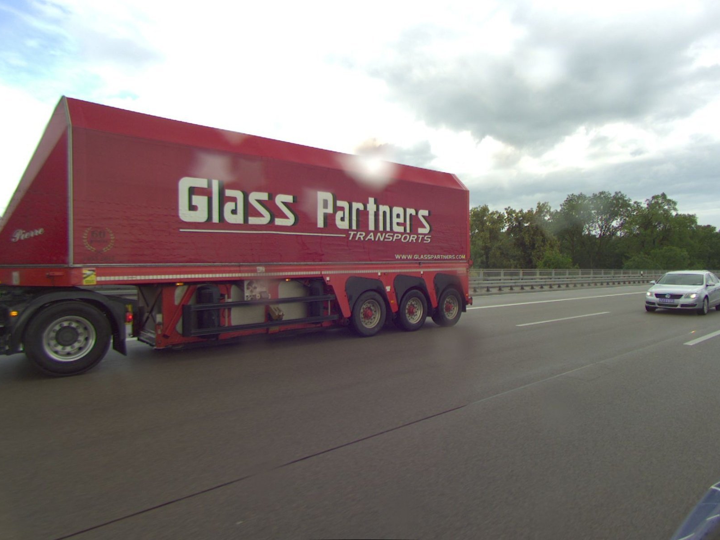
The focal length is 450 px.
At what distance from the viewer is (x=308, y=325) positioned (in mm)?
9189

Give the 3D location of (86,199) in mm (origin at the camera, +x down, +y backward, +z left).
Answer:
(-986, -6560, 3987)

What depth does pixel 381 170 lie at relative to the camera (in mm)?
9954

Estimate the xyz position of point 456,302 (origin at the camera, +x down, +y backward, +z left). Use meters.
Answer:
(0.81, -11.72, -2.55)

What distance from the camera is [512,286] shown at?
93.3 feet

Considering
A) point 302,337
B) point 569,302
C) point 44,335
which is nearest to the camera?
point 44,335

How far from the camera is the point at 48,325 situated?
6.05 metres

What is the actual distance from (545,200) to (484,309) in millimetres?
63659

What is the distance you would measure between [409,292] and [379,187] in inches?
95.9

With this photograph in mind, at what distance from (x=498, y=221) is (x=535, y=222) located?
8180 mm

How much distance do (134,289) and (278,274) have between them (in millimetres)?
2402

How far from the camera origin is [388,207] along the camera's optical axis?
998 cm

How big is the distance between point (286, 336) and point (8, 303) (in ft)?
15.1

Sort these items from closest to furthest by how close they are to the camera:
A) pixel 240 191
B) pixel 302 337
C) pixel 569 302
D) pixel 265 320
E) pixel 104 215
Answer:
pixel 104 215 < pixel 240 191 < pixel 265 320 < pixel 302 337 < pixel 569 302

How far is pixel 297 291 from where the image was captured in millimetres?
8988

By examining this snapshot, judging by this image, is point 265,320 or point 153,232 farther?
point 265,320

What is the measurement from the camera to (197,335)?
7704mm

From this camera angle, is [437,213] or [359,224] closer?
[359,224]

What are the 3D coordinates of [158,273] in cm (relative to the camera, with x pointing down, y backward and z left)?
(5, -692, 309)

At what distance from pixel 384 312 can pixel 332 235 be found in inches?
87.2

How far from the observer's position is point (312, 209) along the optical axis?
28.5 feet

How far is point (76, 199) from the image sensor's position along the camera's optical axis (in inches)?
260
